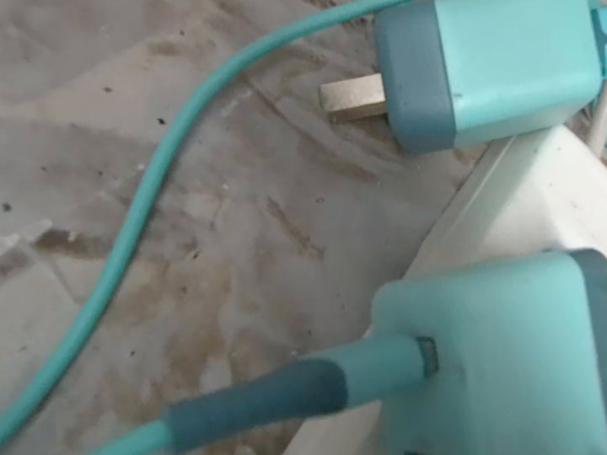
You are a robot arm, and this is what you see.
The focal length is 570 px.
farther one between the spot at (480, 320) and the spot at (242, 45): spot at (242, 45)
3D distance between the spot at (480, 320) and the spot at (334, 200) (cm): 6.1
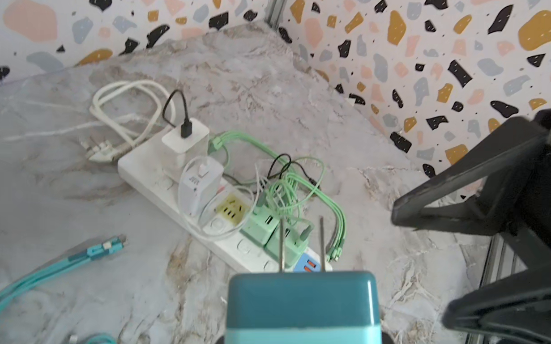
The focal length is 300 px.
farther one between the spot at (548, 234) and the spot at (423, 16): spot at (423, 16)
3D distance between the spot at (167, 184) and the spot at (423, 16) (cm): 56.5
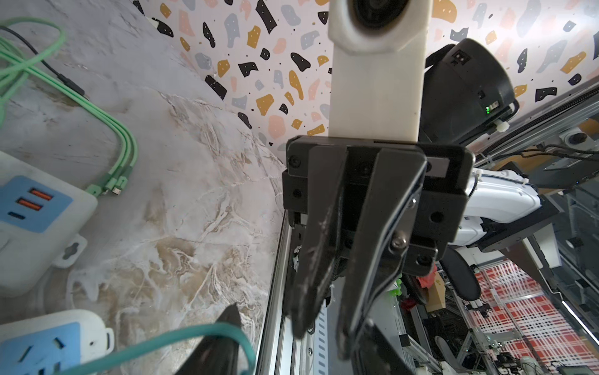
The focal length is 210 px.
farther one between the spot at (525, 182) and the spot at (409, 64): spot at (525, 182)
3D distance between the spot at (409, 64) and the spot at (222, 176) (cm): 32.8
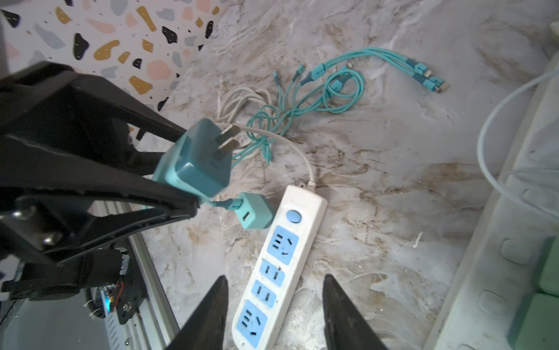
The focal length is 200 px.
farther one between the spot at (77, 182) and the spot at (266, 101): spot at (266, 101)
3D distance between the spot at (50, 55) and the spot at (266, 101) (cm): 48.1
